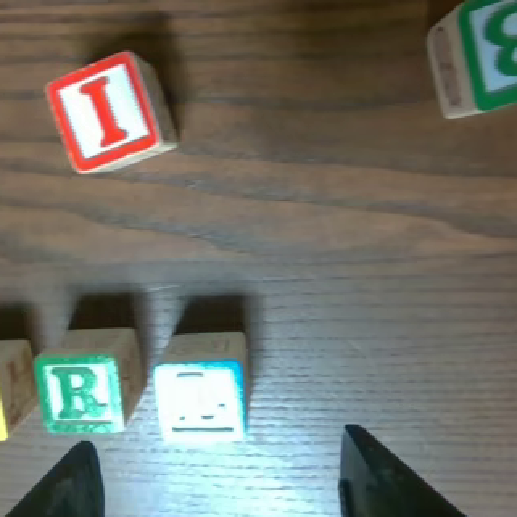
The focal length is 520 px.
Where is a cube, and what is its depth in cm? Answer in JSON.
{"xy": [111, 115], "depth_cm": 16.1}
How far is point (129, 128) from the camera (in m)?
0.16
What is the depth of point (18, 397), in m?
0.20
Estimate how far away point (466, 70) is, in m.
0.15
